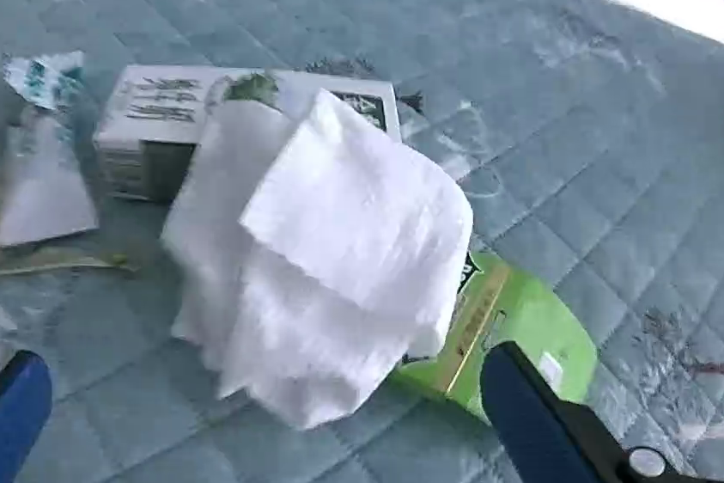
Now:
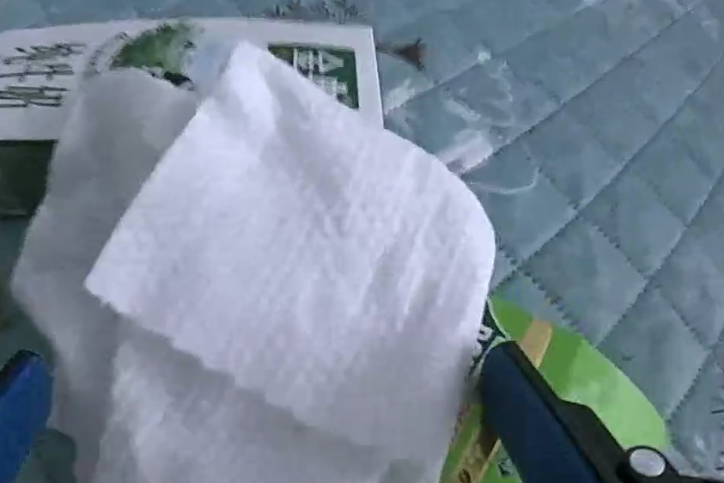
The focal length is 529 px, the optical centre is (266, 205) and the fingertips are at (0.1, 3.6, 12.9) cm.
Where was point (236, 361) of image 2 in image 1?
[323, 272]
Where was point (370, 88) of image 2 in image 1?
[393, 122]
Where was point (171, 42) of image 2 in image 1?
[263, 86]
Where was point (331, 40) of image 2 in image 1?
[363, 90]
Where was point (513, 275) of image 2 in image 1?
[484, 249]
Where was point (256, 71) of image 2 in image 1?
[330, 107]
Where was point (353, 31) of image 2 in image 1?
[377, 84]
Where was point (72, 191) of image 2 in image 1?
[209, 176]
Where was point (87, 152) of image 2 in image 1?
[219, 152]
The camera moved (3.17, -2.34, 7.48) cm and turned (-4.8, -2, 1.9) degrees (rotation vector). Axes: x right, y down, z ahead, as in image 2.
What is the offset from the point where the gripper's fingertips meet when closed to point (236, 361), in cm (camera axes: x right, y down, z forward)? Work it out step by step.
Match in image 1: (323, 272)
Lens distortion: small
With the camera's turn undone = (323, 272) rotated by (4.8, 2, -1.9) degrees = (343, 225)
Shift in y = 225 − 361 = -136 px
Pixels from centre = 225 − 205 = 20 px
Depth = (focal length × move down − pixels from centre × move ahead) / shift = (529 × (-2.34) − 20 × 7.48) / (-136) = (-1237.86 − 149.6) / (-136) = -1387.46 / (-136) = 10.2 cm
Right of the camera = (x − centre x) × depth / focal length = (236 − 266) × 10.2 / 529 = -0.6 cm
Down from the camera = (y − centre y) × depth / focal length = (361 − 205) × 10.2 / 529 = 3.0 cm
From the fingertips = (right, down, depth) − fingertips = (-0.6, 3.0, 10.2) − (0.1, 3.6, 12.9) = (-0.7, -0.6, -2.7) cm
Between the fingers? maybe
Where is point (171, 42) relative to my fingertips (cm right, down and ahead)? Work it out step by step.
Match in image 1: (263, 86)
Lens distortion: small
With the camera's turn undone = (263, 86) rotated by (4.8, 2, -1.9) degrees = (277, 38)
Shift in x = 277 − 171 = 106 px
Pixels from centre = 277 − 266 = 11 px
Depth = (focal length × move right − pixels from centre × move ahead) / shift = (529 × 3.17 − 11 × 7.48) / 106 = (1676.93 − 82.28) / 106 = 1594.65 / 106 = 15.0 cm
Right of the camera ≈ -2.8 cm
Down from the camera ≈ -4.9 cm
From the fingertips = (right, down, depth) − fingertips = (-2.8, -4.9, 15.0) − (0.1, 3.6, 12.9) = (-2.9, -8.5, 2.1) cm
Between the fingers? no
